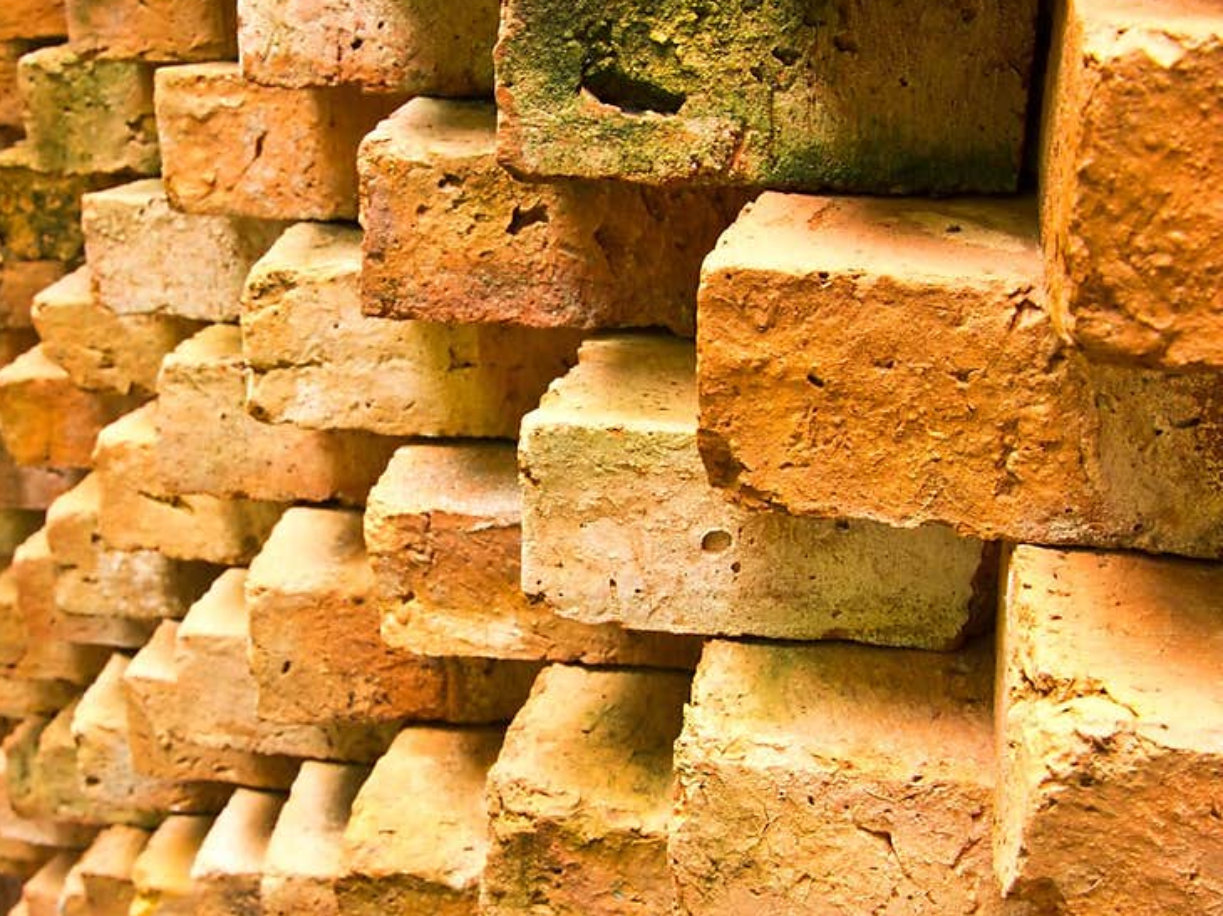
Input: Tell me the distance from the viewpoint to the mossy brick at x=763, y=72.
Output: 0.790 m
